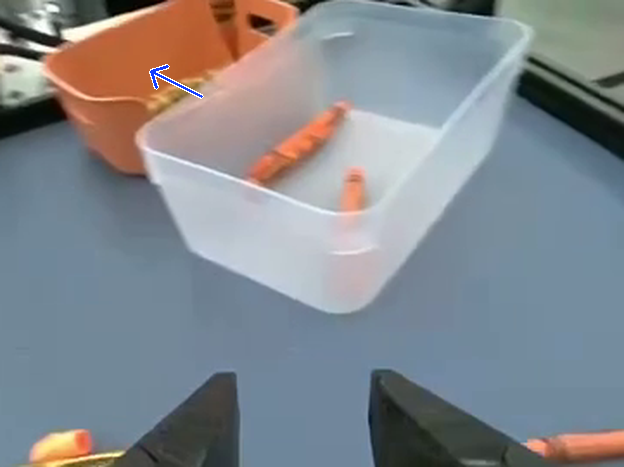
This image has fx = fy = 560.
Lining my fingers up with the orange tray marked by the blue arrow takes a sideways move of 8 centimeters to the left.
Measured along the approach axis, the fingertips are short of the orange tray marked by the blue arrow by 35 centimeters.
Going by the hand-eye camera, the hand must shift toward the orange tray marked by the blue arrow up.
